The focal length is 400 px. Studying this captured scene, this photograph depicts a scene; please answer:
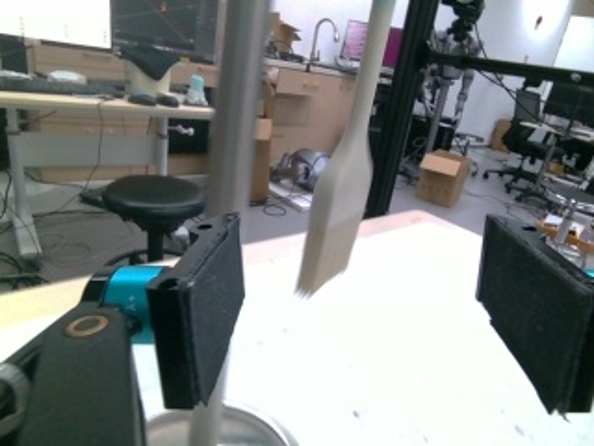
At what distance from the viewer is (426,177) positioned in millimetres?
3142

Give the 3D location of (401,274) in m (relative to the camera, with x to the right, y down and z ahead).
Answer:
(0.154, 0.075, 0.580)

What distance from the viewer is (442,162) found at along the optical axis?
303.4 centimetres

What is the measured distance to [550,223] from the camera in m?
2.687

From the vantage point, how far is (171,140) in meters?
2.709

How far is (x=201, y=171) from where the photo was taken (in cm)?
291.9

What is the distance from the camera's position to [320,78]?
3.048 metres

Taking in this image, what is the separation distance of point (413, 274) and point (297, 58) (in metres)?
2.961

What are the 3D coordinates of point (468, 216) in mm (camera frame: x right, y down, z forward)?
(1307, -50, 2977)

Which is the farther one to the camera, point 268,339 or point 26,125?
point 26,125

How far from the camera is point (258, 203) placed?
257.5 cm

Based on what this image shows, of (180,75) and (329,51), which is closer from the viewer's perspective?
(180,75)

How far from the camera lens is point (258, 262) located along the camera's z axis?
0.554 meters

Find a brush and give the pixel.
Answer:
(338, 218)

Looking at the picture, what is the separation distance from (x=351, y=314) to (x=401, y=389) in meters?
0.116

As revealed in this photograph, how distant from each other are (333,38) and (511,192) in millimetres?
2256

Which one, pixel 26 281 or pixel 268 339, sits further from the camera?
pixel 26 281

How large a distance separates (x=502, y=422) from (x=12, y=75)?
184.6cm
